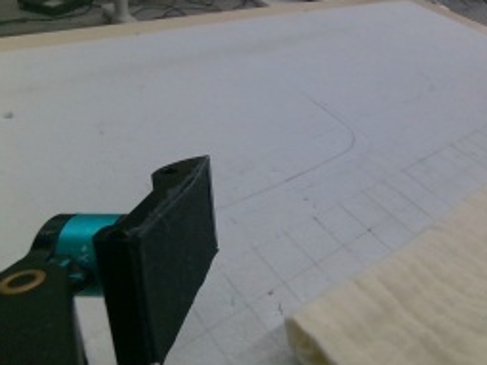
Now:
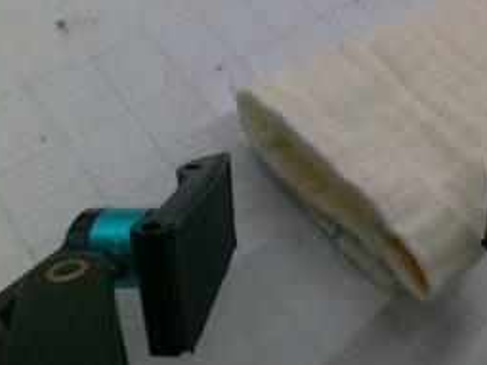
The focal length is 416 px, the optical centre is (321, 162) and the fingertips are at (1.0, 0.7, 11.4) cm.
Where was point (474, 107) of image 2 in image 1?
[458, 322]
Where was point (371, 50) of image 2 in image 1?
[378, 281]
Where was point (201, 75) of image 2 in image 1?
[257, 299]
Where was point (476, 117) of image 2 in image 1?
[460, 329]
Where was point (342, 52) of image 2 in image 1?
[357, 285]
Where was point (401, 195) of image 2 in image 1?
out of view
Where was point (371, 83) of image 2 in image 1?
[379, 308]
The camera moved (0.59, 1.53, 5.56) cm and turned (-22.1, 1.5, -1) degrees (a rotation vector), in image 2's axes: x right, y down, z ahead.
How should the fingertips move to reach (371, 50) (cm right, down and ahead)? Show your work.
Match in image 1: (378, 281)
Lens distortion: small
With the camera's turn undone = (378, 281) rotated by (22.1, -1.5, 1) degrees = (364, 118)
Disparity in y = 118 - 50 = 68 px
Pixels from centre = 118 - 162 = -44 px
Depth = (focal length * move down - pixels from centre * move ahead) / disparity = (416 * 1.53 - (-44) * 5.56) / 68 = (636.48 - (-244.64)) / 68 = 881.12 / 68 = 13.0 cm
Right of the camera = (x - centre x) * depth / focal length = (371 - 321) * 13.0 / 416 = 1.6 cm
Down from the camera = (y - centre y) * depth / focal length = (50 - 162) * 13.0 / 416 = -3.5 cm
From the fingertips = (right, down, depth) - fingertips = (1.6, -3.5, 13.0) - (1.0, 0.7, 11.4) = (0.6, -4.2, 1.6) cm
Between the fingers? no
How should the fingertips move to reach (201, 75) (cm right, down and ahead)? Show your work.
Match in image 1: (257, 299)
Lens distortion: small
With the camera's turn undone = (257, 299) rotated by (22.1, -1.5, 1) degrees = (248, 133)
Disparity in y = 133 - 75 = 58 px
Pixels from centre = 133 - 162 = -29 px
Depth = (focal length * move down - pixels from centre * move ahead) / disparity = (416 * 1.53 - (-29) * 5.56) / 58 = (636.48 - (-161.24)) / 58 = 797.72 / 58 = 13.8 cm
Right of the camera = (x - centre x) * depth / focal length = (201 - 321) * 13.8 / 416 = -4.0 cm
Down from the camera = (y - centre y) * depth / focal length = (75 - 162) * 13.8 / 416 = -2.9 cm
From the fingertips = (right, down, depth) - fingertips = (-4.0, -2.9, 13.8) - (1.0, 0.7, 11.4) = (-5.0, -3.6, 2.4) cm
Between the fingers? no
